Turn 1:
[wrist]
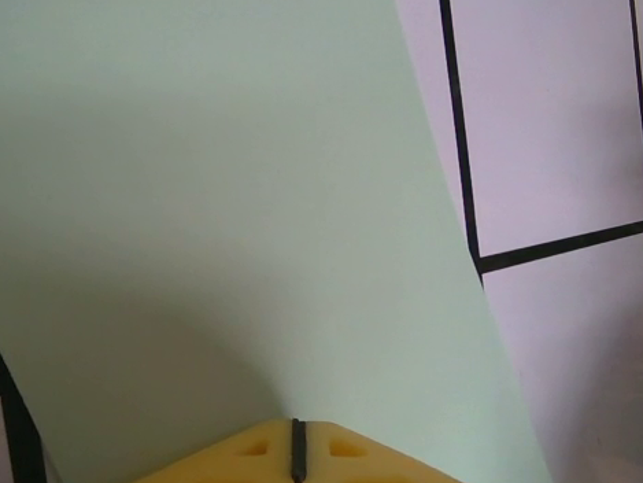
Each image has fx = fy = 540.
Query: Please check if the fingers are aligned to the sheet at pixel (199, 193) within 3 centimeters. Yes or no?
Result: no
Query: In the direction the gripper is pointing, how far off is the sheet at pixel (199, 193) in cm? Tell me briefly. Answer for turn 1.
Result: 1.5 centimeters along the approach axis.
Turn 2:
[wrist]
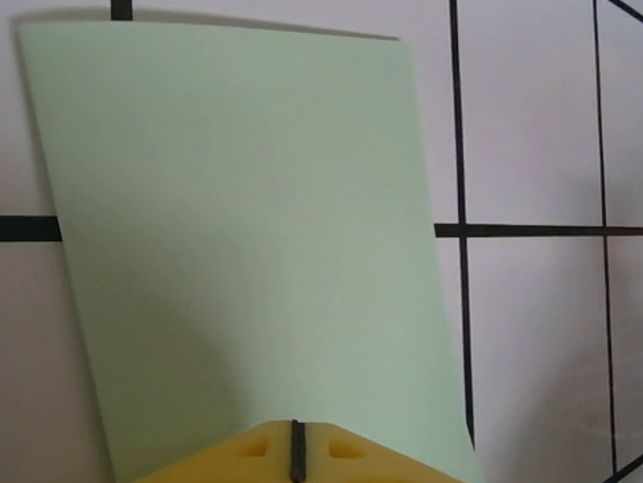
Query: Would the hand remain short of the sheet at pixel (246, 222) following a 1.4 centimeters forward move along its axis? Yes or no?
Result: yes
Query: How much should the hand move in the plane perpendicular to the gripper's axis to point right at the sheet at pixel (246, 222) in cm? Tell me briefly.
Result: It needs 1.1 centimeters left and 2.9 centimeters up.
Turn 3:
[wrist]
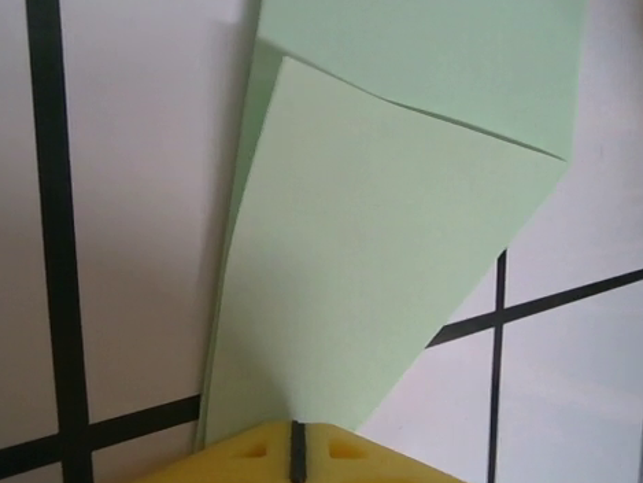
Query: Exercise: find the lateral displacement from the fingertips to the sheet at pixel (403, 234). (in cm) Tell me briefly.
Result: Approximately 2.1 centimeters right.
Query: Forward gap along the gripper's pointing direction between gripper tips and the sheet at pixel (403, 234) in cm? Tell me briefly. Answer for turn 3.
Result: 2.9 centimeters from the fingertips.
